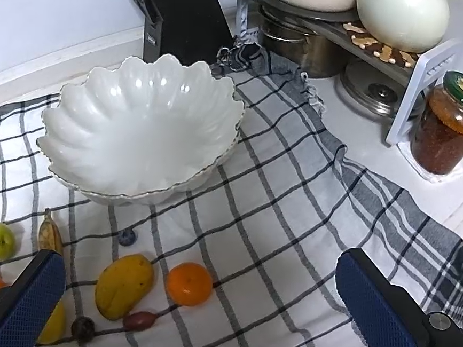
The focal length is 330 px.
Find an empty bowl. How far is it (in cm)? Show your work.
Location: (141, 129)
Opposite edges: (46, 155), (234, 95)
Apparent size = √((234 − 46)² + (155 − 95)²) = 197 px
True size ≈ 27.4 cm
Distance = focal length × true size ÷ apparent size = 330 × 27.4 ÷ 197 = 45.9 cm
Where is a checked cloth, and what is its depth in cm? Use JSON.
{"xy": [249, 214], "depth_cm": 39.9}
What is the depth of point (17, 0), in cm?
48.1
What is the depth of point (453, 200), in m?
0.394
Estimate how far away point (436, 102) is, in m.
0.375
